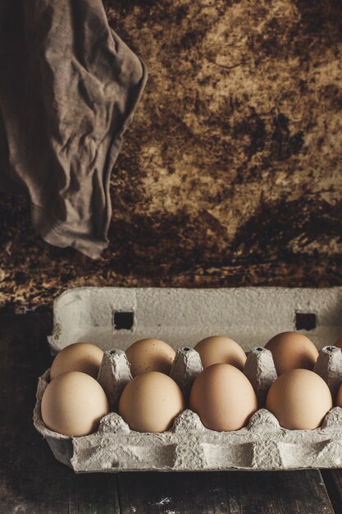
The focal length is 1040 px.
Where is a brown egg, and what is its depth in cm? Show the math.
Pixel: (223, 397)
Endpoints: (203, 370), (243, 425)
Size in pixels = √((243 - 203)² + (425 - 370)²) = 68 px
Physical size ≈ 4.5 cm
Depth = focal length · physical size / size in pixels = 1040 · 4.5 / 68 = 68.8 cm
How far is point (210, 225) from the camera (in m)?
0.889
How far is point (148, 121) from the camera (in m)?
0.844
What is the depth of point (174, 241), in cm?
89.4
